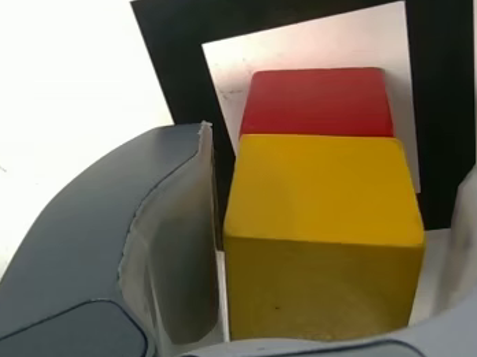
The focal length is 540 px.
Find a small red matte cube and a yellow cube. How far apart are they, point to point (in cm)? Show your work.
Small red matte cube: pixel (311, 101), depth: about 14.8 cm
Yellow cube: pixel (284, 270), depth: about 10.9 cm
Gap in the image plane: about 4.2 cm
Depth gap = 14.8 - 10.9 = 3.9 cm
Straight-line distance = sqrt(gap in the image plane^2 + depth gap^2) = sqrt(4.2^2 + 3.9^2) = 5.7 cm
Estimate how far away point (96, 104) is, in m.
0.189
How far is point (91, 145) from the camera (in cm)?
20.1
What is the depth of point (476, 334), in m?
0.061
